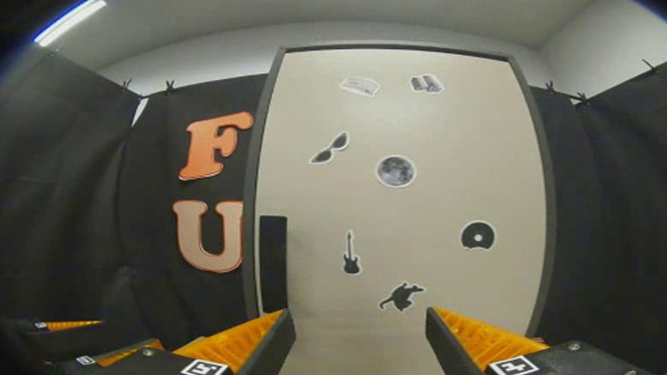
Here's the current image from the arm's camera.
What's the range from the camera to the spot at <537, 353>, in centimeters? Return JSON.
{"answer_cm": 4.9}
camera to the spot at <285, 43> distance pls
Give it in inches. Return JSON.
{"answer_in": 42.3}
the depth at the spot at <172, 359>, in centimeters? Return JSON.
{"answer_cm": 6.0}
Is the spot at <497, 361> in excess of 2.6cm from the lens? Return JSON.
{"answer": true}
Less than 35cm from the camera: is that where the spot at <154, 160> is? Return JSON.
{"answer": false}
